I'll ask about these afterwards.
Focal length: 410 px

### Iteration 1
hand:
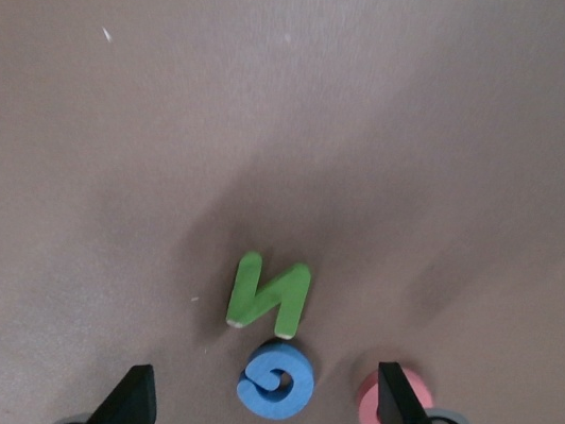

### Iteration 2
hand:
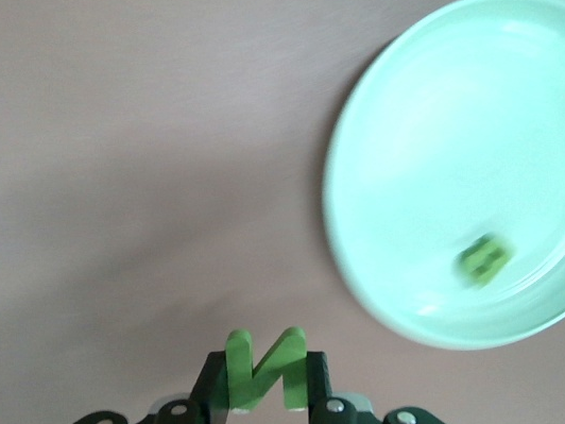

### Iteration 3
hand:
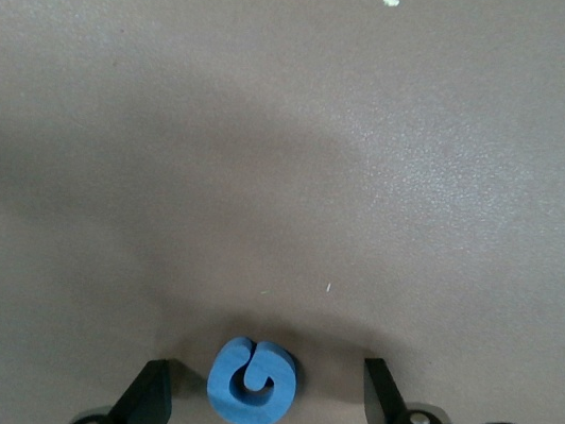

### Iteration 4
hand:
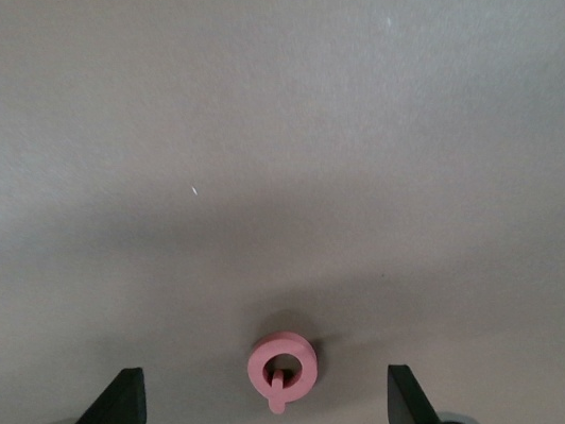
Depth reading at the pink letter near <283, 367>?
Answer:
198 mm
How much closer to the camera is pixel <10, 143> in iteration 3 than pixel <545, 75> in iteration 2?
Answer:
95 mm
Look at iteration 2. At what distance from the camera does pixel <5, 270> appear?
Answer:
227 mm
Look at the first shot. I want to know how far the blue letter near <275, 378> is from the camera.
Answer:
172 mm
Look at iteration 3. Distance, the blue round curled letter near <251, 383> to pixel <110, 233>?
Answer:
72 mm
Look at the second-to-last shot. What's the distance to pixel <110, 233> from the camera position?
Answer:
145 mm
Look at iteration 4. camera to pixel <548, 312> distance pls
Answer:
190 mm
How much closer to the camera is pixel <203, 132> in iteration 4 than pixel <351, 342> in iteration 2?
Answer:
80 mm
